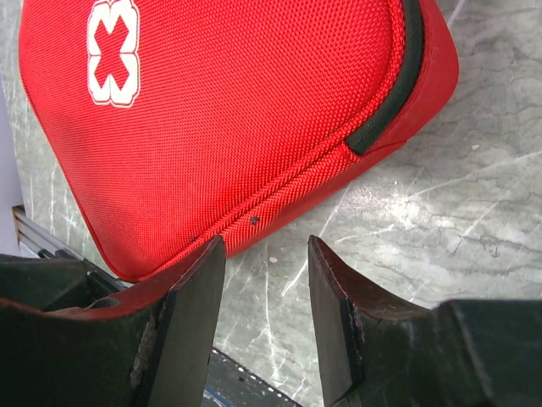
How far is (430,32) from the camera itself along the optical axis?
0.12 metres

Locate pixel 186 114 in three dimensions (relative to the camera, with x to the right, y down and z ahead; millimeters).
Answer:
(-44, -42, 161)

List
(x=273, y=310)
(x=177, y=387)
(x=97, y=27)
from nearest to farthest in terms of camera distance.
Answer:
(x=177, y=387) < (x=97, y=27) < (x=273, y=310)

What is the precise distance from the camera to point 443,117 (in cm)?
18.6

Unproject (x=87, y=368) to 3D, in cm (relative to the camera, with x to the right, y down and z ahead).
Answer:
(-2.9, 2.5, 5.0)

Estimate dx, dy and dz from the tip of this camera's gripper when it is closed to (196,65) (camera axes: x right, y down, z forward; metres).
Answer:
(-0.032, -0.080, 0.001)

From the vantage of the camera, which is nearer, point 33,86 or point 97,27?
point 97,27

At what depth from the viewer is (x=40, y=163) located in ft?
1.79

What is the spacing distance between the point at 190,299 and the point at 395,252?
16.3 centimetres

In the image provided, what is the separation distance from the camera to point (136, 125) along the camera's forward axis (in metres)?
0.18

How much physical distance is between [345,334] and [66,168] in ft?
0.80

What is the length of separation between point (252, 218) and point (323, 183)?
41 millimetres

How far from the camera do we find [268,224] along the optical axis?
169 millimetres

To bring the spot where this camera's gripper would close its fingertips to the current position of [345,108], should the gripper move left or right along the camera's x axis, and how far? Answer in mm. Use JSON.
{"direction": "right", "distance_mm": 31}

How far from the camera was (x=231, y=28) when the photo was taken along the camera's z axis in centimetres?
13.7

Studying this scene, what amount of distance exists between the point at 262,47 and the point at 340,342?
11.3 centimetres

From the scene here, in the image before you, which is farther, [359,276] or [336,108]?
[336,108]

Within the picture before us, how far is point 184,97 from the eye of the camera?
0.522ft

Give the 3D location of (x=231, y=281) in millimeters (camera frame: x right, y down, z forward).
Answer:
(-44, 76, 322)

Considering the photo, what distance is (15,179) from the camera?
2.100 ft

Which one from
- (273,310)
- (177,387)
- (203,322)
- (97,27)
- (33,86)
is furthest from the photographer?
(273,310)

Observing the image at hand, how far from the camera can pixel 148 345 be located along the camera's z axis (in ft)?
0.21

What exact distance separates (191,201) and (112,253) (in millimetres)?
98

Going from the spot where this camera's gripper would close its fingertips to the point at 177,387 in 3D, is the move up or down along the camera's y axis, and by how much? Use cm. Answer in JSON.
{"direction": "down", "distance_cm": 2.8}

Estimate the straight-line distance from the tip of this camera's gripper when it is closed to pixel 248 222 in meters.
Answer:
0.02

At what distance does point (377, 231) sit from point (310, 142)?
11.1cm

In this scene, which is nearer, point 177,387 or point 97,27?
point 177,387
